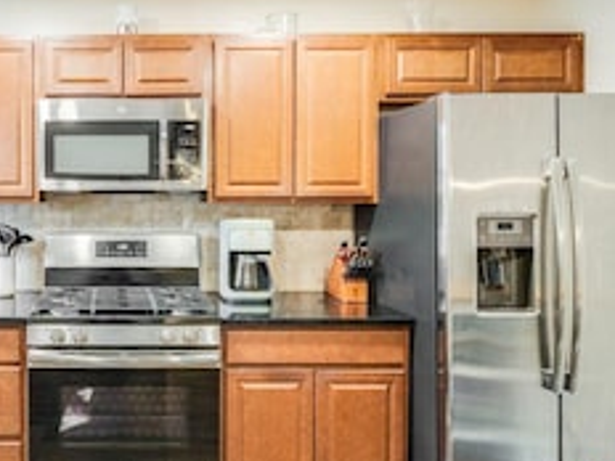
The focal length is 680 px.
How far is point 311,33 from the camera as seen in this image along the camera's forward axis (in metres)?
3.48

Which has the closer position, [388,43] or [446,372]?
[446,372]

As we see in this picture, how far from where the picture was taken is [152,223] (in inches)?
136

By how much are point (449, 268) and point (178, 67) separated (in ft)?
4.83

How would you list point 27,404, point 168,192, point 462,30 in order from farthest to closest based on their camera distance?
point 462,30 > point 168,192 > point 27,404

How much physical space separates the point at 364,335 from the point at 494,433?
58 cm

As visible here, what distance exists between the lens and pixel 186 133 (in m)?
3.14

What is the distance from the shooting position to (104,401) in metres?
2.74

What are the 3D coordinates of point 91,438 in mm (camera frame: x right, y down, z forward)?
(-907, 868, 2728)

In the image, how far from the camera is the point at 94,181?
304cm

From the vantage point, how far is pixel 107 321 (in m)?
2.76

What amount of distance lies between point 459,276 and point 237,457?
1161mm

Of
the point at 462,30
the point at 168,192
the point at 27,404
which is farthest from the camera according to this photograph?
the point at 462,30

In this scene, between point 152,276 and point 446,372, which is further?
point 152,276

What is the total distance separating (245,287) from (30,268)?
3.76 feet

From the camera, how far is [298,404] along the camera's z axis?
3.01 meters

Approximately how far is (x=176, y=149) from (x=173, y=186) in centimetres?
18

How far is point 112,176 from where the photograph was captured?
3057mm

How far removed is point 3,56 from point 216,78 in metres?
1.02

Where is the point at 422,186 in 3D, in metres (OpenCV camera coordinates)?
(0.41, -0.18, 2.99)

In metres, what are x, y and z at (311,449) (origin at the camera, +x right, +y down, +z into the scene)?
(-0.03, 0.92, 3.04)

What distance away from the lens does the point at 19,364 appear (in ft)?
8.80
